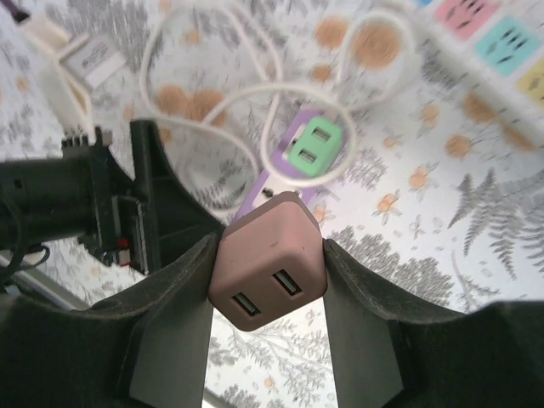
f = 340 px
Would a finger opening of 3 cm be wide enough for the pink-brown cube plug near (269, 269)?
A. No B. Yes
A

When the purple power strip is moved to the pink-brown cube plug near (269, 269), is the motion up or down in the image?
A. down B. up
A

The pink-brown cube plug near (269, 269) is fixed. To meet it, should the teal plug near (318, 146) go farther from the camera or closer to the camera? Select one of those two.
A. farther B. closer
B

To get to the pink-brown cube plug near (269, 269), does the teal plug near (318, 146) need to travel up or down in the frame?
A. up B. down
B

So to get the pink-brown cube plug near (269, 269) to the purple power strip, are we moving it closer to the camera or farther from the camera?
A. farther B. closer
A

